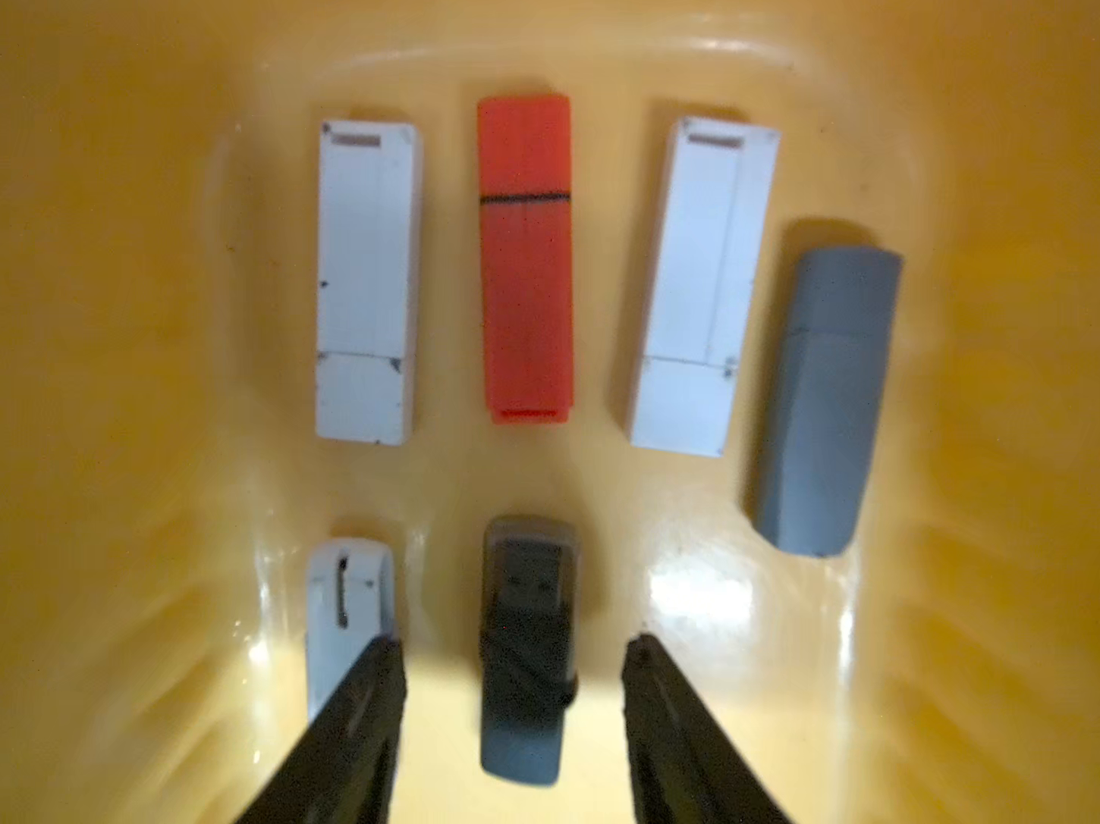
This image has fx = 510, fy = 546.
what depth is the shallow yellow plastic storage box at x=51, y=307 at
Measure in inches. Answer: 3.0 in
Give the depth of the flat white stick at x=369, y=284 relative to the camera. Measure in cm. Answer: 9.4 cm
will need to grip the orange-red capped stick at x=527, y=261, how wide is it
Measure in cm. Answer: 1.7 cm
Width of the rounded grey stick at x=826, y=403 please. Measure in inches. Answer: 0.8 in
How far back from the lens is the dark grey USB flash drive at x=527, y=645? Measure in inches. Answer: 3.9 in
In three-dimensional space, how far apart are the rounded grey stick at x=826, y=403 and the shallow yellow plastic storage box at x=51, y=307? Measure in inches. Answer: 5.1 in
